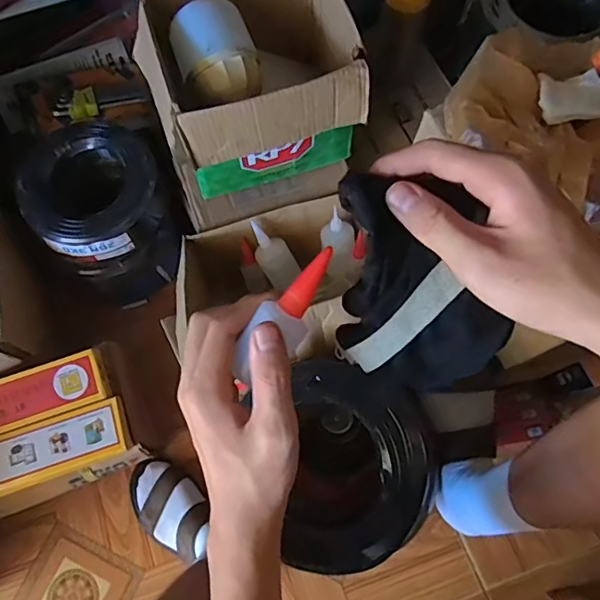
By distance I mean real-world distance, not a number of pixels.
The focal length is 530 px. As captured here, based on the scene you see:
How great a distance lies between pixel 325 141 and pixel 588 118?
1.019 ft

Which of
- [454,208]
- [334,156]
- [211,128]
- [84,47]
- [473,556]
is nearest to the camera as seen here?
[454,208]

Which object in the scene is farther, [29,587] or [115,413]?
[29,587]

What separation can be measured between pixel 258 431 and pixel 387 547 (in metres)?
0.474

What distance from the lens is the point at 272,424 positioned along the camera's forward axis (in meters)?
0.292

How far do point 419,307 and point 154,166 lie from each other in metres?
0.648

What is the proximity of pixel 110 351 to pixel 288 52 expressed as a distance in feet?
1.709

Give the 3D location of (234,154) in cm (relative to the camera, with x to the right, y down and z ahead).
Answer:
(-7.9, -17.4, 62.5)

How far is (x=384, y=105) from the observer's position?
85.2 cm

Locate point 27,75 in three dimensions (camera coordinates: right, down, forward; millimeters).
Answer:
(-513, -423, 959)

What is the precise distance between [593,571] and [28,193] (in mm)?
1058

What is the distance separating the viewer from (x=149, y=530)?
0.810m

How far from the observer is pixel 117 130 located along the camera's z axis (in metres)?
0.808

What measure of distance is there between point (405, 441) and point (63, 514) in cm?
59.8

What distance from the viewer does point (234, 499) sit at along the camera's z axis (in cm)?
30.7

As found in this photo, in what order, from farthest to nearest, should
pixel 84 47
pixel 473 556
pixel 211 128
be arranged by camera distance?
pixel 84 47
pixel 473 556
pixel 211 128

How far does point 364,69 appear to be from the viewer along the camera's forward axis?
58.1 cm

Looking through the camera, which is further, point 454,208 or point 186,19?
point 186,19

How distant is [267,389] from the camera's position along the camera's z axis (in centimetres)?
29.2

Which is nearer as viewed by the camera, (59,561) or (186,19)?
(186,19)

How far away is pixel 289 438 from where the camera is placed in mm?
294

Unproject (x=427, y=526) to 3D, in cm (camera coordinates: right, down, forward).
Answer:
(19.9, 35.5, 85.0)

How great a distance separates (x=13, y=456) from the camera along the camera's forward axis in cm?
71.3
